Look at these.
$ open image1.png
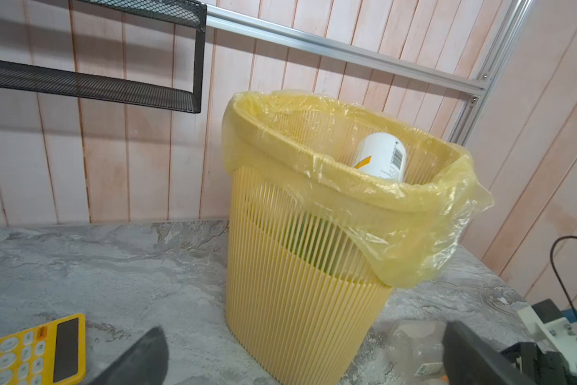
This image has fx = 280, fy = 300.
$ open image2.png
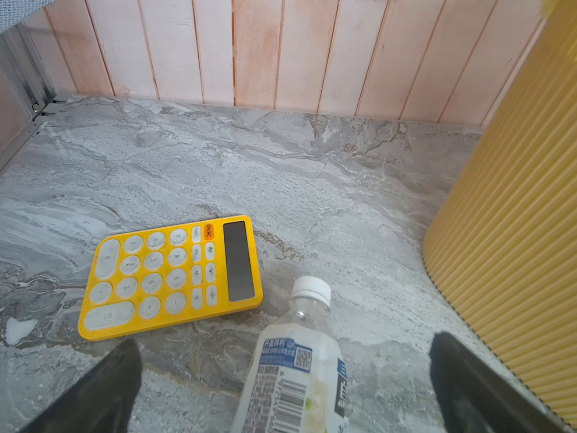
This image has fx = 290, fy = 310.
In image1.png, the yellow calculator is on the left.
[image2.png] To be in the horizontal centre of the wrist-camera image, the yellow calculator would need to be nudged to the right.
